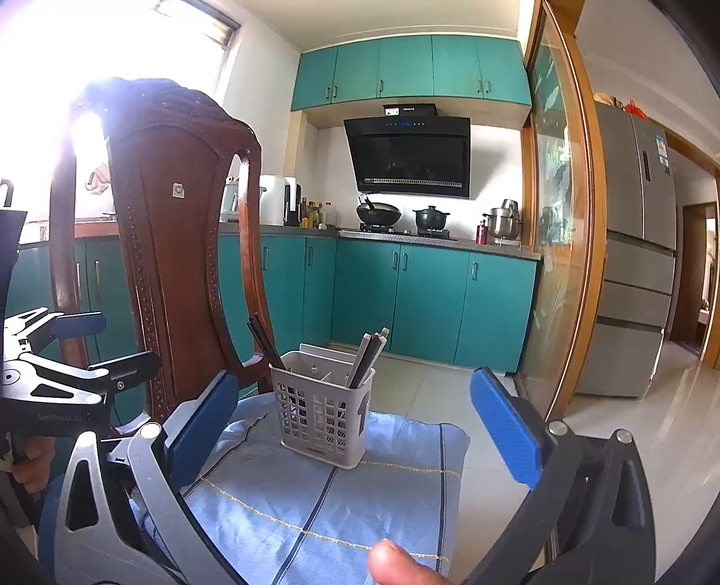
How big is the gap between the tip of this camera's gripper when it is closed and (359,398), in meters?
0.225

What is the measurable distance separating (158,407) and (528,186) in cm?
224.0

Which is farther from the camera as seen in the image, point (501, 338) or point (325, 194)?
point (325, 194)

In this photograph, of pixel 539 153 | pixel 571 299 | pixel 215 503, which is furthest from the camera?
pixel 539 153

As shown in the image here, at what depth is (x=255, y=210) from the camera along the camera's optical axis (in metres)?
0.495

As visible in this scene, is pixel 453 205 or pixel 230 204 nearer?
pixel 230 204

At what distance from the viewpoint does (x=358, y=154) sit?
6.246 feet

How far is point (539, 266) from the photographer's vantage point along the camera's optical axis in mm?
1363

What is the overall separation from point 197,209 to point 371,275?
1.386m

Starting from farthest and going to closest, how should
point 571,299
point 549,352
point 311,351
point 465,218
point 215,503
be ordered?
point 465,218, point 549,352, point 571,299, point 311,351, point 215,503

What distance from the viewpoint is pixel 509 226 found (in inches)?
65.40

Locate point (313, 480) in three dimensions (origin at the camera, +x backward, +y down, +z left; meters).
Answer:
(-0.322, 0.265, 0.060)

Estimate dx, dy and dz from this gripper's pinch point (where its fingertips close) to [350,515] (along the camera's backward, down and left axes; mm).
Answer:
(-134, 242, 8)

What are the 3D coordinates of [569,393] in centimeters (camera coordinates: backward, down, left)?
(-91.8, 45.9, -97.1)

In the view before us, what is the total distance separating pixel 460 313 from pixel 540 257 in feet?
1.935

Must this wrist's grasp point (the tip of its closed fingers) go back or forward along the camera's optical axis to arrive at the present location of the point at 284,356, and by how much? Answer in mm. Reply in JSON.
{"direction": "forward", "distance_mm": 279}

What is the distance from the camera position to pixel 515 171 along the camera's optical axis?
5.649 ft

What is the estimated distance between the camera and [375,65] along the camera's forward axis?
4.991 feet

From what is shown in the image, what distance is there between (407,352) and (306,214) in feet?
4.304

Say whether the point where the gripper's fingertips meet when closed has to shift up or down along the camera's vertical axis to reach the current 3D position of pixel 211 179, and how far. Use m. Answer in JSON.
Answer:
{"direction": "up", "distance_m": 0.227}

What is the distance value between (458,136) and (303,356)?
69.35 inches

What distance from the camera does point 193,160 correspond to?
351mm

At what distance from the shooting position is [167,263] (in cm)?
31.9

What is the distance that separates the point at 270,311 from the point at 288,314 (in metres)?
0.155

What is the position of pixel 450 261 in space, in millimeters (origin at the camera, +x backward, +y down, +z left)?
(-1522, -178, -542)

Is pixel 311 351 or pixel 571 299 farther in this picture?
pixel 571 299

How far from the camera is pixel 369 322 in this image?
1.768m
